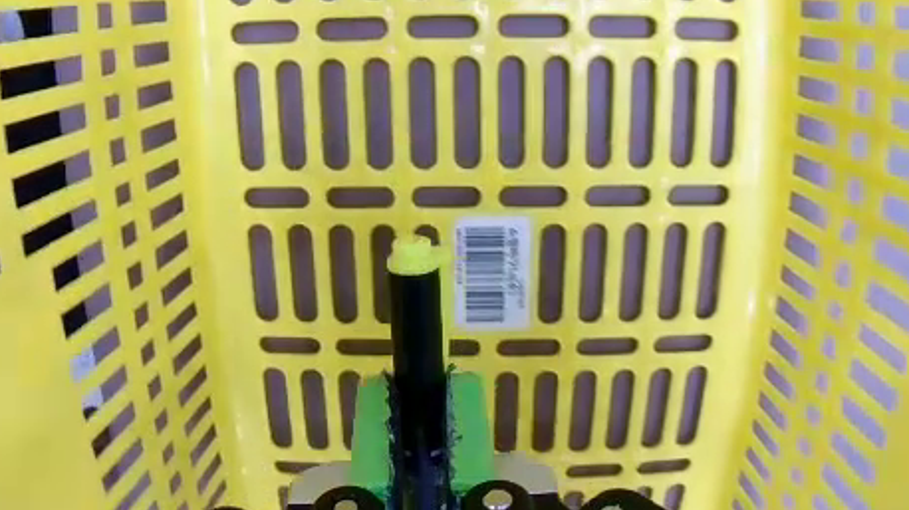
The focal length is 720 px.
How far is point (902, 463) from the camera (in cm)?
14.2
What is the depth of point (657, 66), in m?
0.209
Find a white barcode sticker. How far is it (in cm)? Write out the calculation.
Location: (493, 245)
Endpoints: (455, 272), (528, 272)
Span in pixels = 528 - 455 = 73 px
Actual span ~ 2.4 cm
Distance from the camera = focal length * actual span / span in pixels = 720 * 2.4 / 73 = 23.7 cm
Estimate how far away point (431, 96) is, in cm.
22.0
